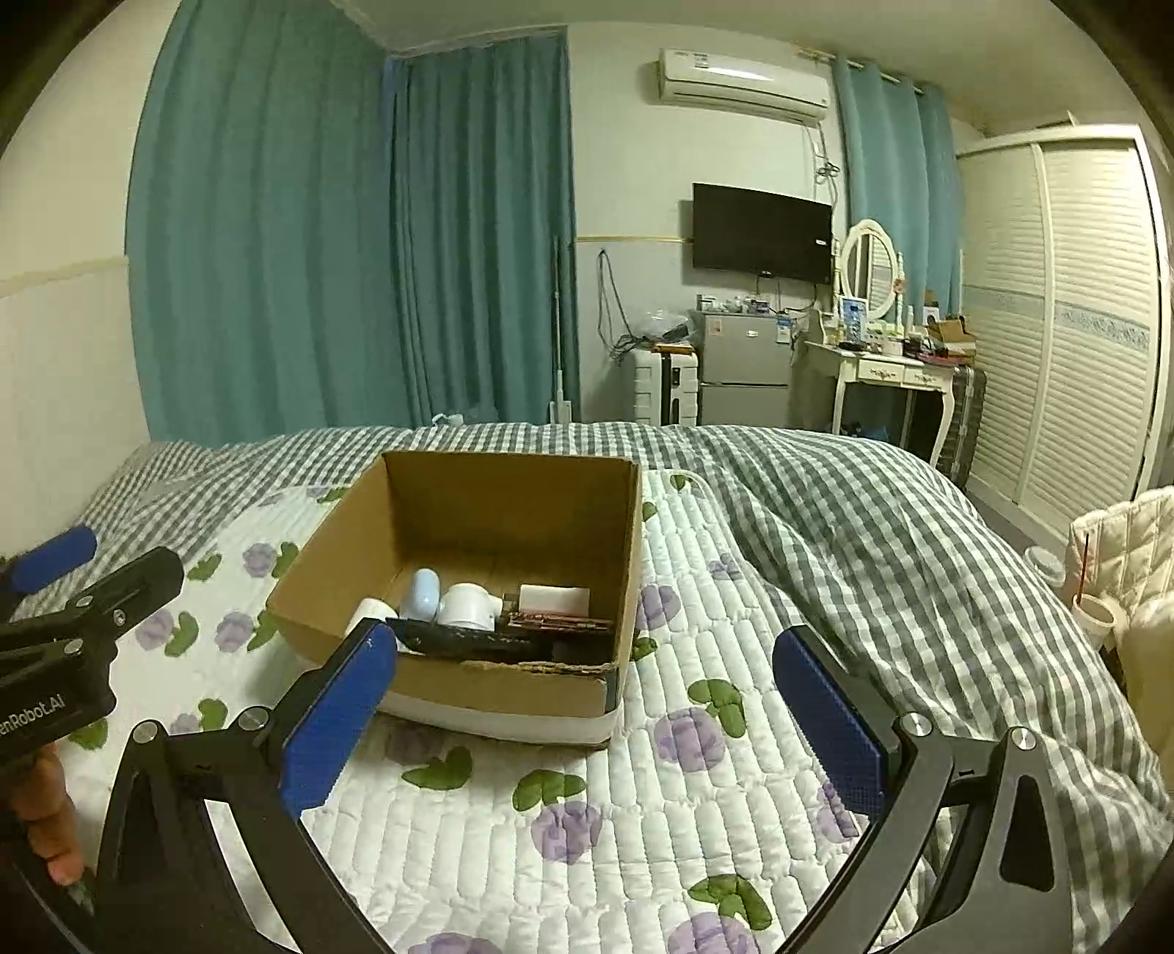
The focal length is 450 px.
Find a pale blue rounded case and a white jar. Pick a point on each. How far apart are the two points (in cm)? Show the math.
Pale blue rounded case: at (424, 595), depth ≈ 32.6 cm
White jar: at (467, 605), depth ≈ 31.6 cm
Offset across the image ≈ 3.8 cm
Depth offset = 32.6 − 31.6 = 1.0 cm
Straight-line distance = √(offset across the image² + depth offset²) = √(3.8² + 1.0²) = 3.9 cm
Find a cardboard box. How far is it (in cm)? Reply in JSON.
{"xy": [483, 682], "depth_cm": 21.3}
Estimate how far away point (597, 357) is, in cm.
220.8
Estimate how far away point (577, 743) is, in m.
0.25
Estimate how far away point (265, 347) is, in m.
1.13
